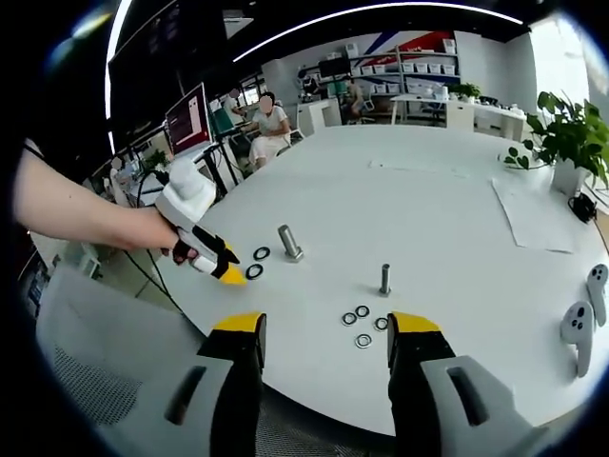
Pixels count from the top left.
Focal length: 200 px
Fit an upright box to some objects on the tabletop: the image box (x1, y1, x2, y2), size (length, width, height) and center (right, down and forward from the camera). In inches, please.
- metal bolt: [379, 264, 391, 297]; [0.5, 0.4, 2.3]; [4.1, 2.8, 9.3] in
- metal bolt: [278, 225, 304, 263]; [1.0, 0.7, 2.6]; [-0.9, 1.2, 13.2] in

